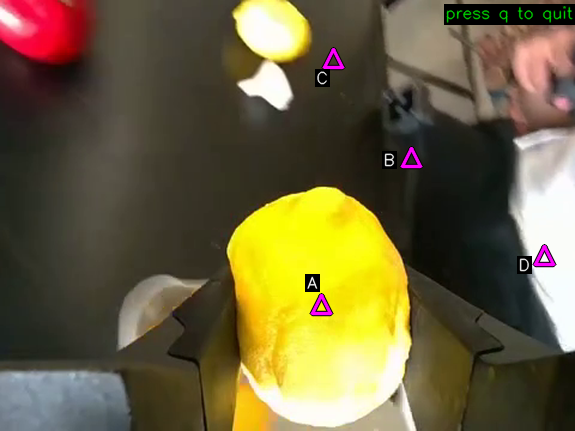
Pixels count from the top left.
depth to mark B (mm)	425
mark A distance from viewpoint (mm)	79
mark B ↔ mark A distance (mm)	378
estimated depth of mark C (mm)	438
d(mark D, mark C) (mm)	350
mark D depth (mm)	479
